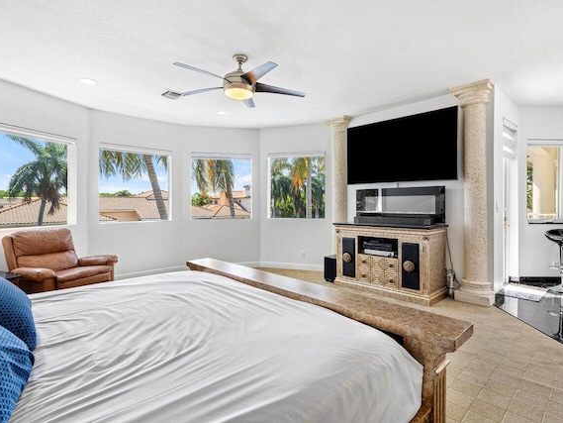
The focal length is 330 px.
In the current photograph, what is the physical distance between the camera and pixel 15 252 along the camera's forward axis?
143 inches

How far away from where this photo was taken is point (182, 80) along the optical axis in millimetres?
3646

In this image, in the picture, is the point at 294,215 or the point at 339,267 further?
the point at 294,215

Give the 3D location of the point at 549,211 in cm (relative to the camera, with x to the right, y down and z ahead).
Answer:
(413, 0, 493)

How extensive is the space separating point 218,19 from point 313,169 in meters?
3.64

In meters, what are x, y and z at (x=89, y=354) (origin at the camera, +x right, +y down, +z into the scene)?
(-0.64, 0.47, 1.09)

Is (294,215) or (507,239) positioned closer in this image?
(507,239)

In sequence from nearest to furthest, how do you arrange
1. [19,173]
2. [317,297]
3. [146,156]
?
[317,297] → [19,173] → [146,156]

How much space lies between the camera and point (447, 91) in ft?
13.0

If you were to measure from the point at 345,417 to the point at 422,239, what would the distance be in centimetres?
327

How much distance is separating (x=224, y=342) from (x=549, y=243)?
549cm

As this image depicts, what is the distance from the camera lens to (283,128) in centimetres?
595

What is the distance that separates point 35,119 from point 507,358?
18.1 ft

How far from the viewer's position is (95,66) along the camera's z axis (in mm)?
3294

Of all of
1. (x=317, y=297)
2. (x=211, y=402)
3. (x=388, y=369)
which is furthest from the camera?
(x=317, y=297)

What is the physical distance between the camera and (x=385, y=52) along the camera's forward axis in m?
2.98

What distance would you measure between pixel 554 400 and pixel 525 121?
4241 millimetres

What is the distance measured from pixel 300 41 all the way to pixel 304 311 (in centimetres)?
232

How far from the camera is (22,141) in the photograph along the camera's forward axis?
13.6 feet

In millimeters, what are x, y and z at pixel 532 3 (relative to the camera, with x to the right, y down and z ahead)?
(1759, -1453, 2246)

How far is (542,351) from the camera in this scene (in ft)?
8.34

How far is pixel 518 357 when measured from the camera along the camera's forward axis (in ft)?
8.05
